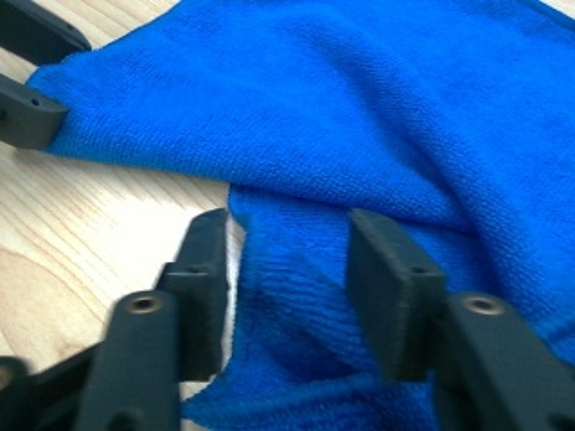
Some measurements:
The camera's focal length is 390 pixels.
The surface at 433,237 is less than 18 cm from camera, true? yep
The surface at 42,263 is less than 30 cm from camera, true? yep
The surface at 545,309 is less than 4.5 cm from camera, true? nope
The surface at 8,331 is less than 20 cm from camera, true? yep
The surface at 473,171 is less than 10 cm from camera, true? nope
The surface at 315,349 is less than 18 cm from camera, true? yep
